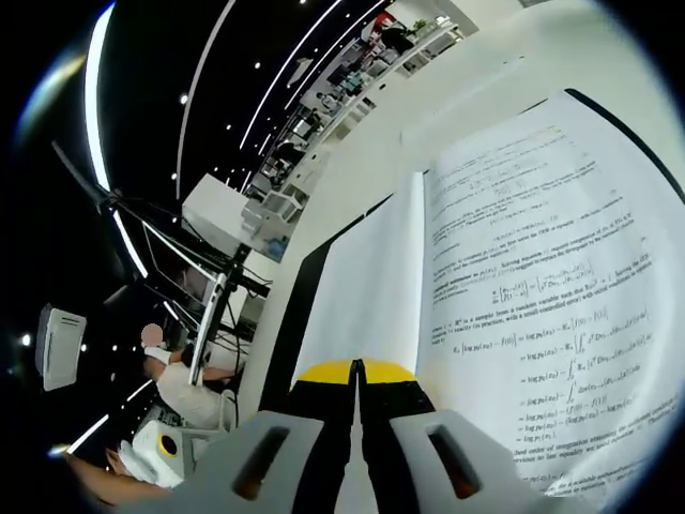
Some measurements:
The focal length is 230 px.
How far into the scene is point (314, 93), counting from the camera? Point (314, 93) sits about 176.0 inches away.
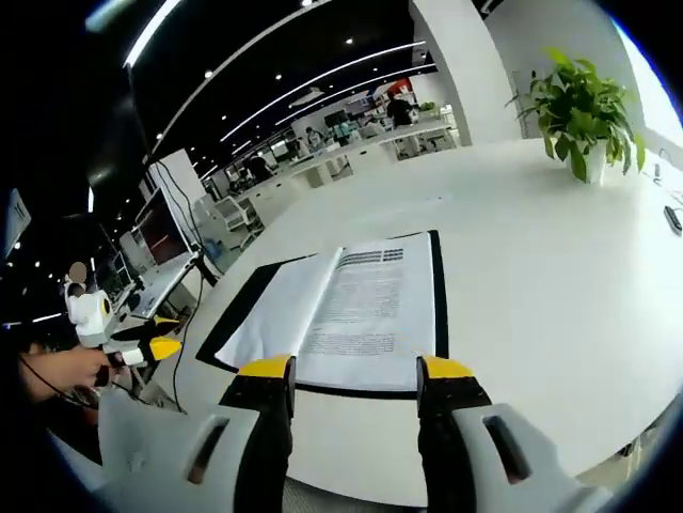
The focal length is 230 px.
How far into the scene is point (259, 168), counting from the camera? Point (259, 168) sits about 172.7 inches away.
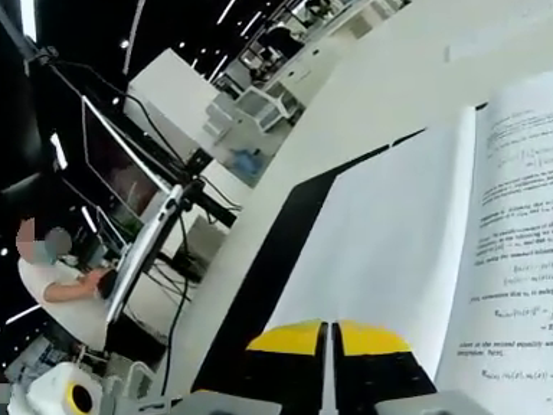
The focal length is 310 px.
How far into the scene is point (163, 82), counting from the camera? Point (163, 82) sits about 160.5 inches away.
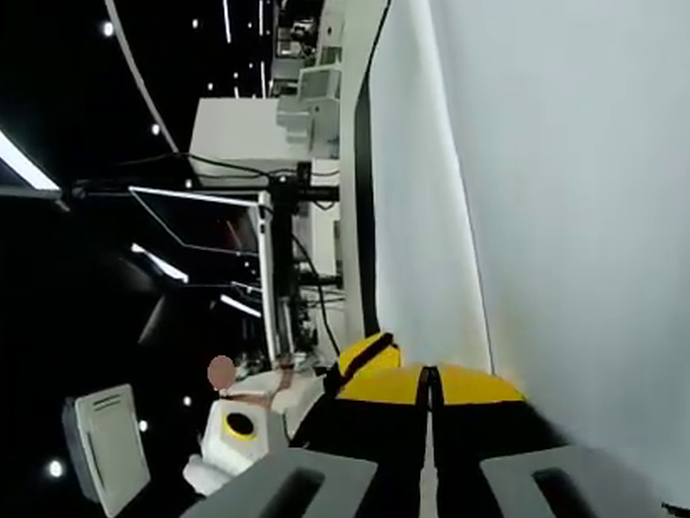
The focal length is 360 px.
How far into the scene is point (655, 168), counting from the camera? Point (655, 168) sits about 1.4 inches away.
